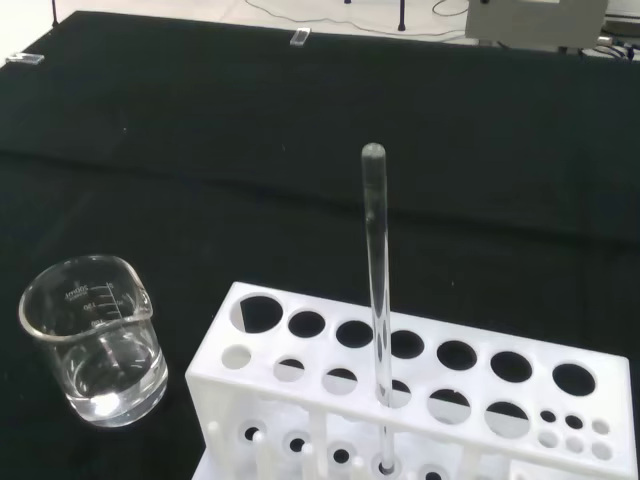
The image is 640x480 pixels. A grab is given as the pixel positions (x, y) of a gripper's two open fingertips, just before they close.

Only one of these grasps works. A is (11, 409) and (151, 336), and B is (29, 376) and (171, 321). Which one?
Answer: B

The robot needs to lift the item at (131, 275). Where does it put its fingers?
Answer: [[18, 358], [162, 294]]

